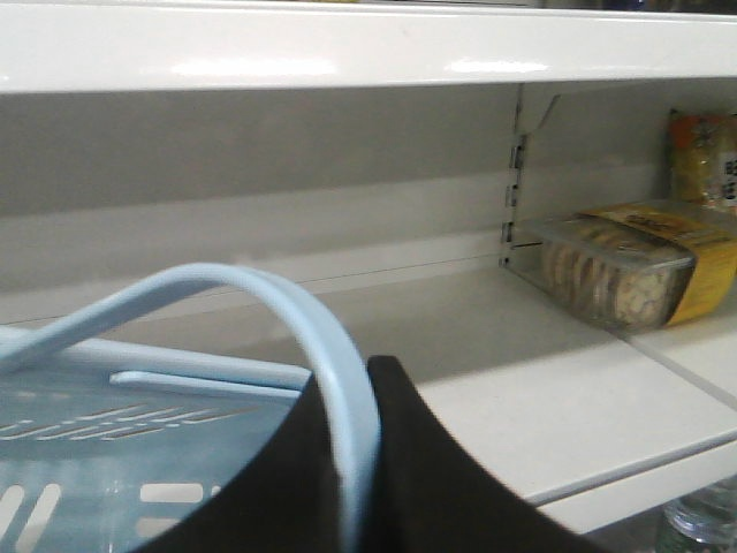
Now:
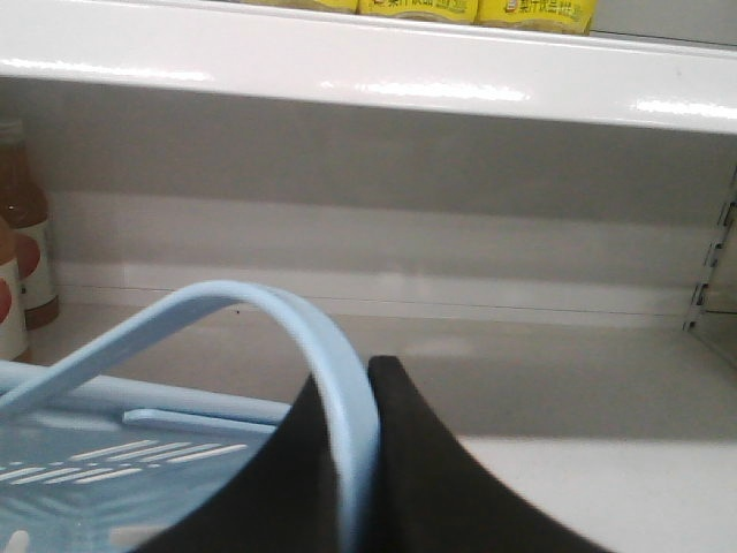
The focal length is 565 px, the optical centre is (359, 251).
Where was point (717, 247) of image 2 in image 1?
[514, 187]
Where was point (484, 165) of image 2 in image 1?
[295, 142]
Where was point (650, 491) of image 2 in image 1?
[483, 415]
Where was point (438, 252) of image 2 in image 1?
[268, 235]
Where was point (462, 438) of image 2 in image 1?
hidden
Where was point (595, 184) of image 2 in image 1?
[402, 147]
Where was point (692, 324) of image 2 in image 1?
[506, 260]
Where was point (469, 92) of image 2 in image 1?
[215, 71]
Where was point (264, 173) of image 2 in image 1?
[59, 182]
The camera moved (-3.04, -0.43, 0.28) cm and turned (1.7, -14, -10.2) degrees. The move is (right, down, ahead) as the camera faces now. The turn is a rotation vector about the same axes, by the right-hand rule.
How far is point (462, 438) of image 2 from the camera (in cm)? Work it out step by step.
Same point in image 1: hidden, so can't triangulate
Depth by eye ≈ 44.9 cm
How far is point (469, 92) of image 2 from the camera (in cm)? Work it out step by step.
Same point in image 1: (215, 71)
Lens distortion: small
Corrected for the turn = (215, 71) rotated by (-1.7, 14, 10.2) degrees = (387, 84)
Parallax in x = 387 - 469 = -82 px
Pixels from centre = 387 - 359 = 28 px
Depth = (focal length * move right - pixels from centre * move ahead) / parallax = (565 * (-3.04) - 28 * 0.28) / (-82) = (-1717.6 - 7.84) / (-82) = -1725.44 / (-82) = 21.0 cm
